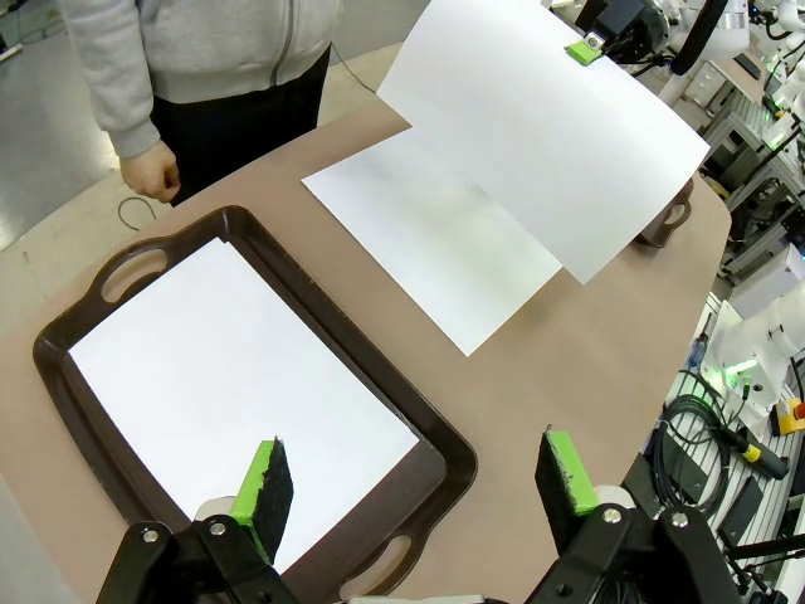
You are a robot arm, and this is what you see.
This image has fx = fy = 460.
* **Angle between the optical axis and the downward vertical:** 30°
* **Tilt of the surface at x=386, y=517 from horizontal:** 1°
